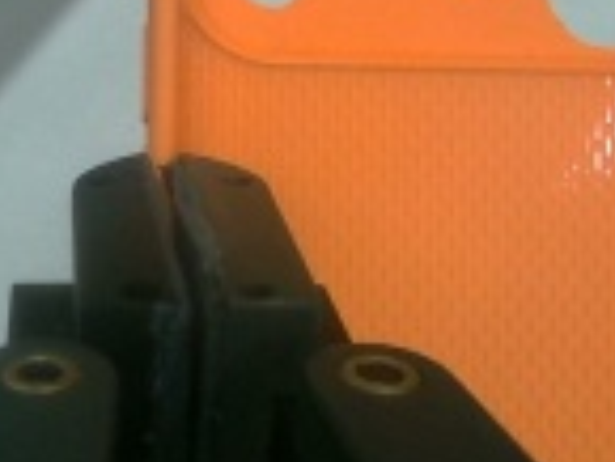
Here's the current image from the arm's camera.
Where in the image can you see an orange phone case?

(x=494, y=209)

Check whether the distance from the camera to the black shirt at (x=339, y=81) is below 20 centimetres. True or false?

not visible

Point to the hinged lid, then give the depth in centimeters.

no hinged lid visible

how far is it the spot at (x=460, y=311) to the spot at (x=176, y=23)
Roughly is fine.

about 5 centimetres

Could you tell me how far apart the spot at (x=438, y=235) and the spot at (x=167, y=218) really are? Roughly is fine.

about 3 centimetres

